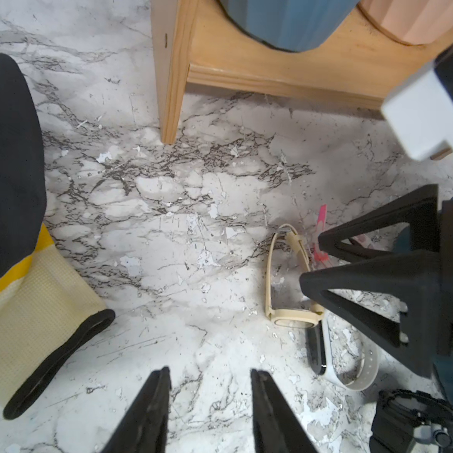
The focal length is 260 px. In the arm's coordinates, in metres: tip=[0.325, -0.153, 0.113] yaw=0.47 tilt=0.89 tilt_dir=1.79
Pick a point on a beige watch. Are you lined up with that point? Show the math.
Beige watch: at (286, 316)
Spot straight below the gripper: (168, 366)
Gap right in the image ≈ 0.080 m
Gap up in the image ≈ 0.030 m
Image right, in the arm's axes = (cos(yaw), sin(yaw)) = (cos(0.47), sin(0.47)) = (0.892, 0.453)
Image up, in the arm's axes = (-sin(yaw), cos(yaw)) = (-0.453, 0.892)
Move = gap right × image right + gap up × image up = 0.080 × (0.892, 0.453) + 0.030 × (-0.453, 0.892) = (0.058, 0.063) m
New position = tip + move = (0.325, -0.153) + (0.058, 0.063) = (0.383, -0.090) m
Distance to move = √(0.058² + 0.063²) = 0.086 m
Lined up (within 0.02 m)? 0.086 ≥ 0.02, so no
